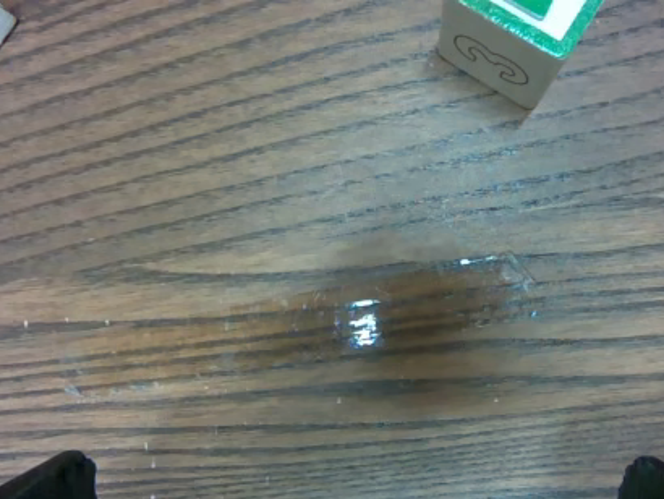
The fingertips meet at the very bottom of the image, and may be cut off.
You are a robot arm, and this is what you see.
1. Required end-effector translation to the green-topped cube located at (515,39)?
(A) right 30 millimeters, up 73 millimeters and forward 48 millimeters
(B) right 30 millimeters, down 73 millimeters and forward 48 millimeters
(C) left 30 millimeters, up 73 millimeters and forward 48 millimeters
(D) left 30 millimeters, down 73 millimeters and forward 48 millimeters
A
